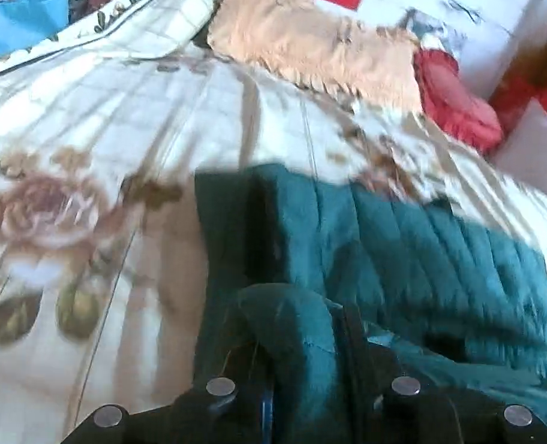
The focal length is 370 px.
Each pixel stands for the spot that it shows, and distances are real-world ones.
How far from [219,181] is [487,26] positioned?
1318 millimetres

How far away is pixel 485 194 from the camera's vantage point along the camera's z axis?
658 mm

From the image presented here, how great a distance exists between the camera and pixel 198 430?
0.065 m

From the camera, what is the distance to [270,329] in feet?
0.311

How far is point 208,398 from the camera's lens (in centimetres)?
7.4

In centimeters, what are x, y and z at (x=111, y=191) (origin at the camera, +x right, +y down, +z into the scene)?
(-18.3, -3.5, 39.0)

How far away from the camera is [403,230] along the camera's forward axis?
0.357m

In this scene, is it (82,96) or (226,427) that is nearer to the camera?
(226,427)

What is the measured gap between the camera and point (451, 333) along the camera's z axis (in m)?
0.311

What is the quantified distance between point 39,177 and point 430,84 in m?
1.095

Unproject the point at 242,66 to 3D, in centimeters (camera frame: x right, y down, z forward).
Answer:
(-8.2, -38.2, 85.6)

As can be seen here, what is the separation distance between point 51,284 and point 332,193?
276 millimetres

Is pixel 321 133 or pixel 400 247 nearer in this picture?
pixel 400 247

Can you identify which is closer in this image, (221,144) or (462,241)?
(462,241)

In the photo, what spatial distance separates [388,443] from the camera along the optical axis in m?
0.063

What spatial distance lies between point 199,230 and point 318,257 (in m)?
0.142

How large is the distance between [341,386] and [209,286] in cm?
23.5

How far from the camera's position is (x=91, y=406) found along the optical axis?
0.224 metres

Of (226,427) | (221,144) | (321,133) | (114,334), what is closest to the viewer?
(226,427)

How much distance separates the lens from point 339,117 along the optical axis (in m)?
0.691

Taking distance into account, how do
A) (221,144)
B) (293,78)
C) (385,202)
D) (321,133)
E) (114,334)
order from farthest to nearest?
(293,78) > (321,133) > (221,144) > (385,202) > (114,334)

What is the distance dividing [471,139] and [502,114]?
390 mm

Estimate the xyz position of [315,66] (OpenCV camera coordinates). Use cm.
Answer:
(10.8, -43.0, 95.1)
